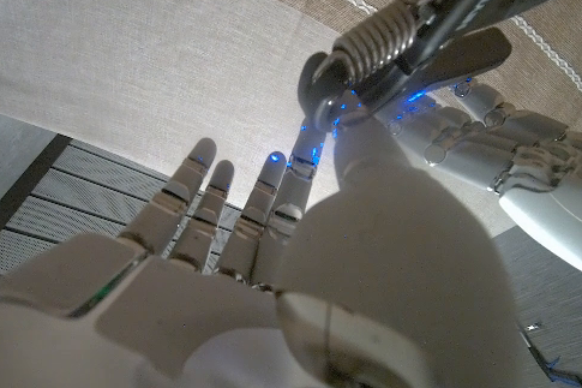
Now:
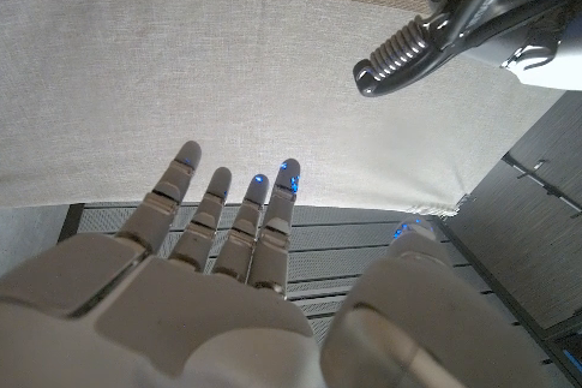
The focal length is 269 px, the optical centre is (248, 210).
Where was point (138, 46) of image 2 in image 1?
[171, 10]
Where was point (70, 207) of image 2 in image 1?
[56, 136]
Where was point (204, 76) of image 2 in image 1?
[224, 65]
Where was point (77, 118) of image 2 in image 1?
[89, 52]
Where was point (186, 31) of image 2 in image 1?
[221, 17]
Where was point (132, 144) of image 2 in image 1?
[134, 100]
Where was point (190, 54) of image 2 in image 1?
[217, 40]
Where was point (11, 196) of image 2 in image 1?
out of view
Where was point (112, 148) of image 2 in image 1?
[113, 95]
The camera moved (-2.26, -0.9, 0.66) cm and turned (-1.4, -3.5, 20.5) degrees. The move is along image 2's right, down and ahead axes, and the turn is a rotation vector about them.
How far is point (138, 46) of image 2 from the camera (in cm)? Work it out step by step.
Match in image 1: (171, 10)
Lens distortion: small, but non-square pixels can throw off triangulation
Estimated depth ≈ 51.1 cm
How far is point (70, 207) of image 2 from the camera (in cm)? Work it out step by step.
Match in image 1: (56, 136)
Lens distortion: small
Corrected for the turn = (56, 136) rotated by (1.4, 3.5, -20.5) degrees = (65, 199)
Shift in y = 199 - 207 = -8 px, too small to triangulate
Estimated depth ≈ 152.3 cm
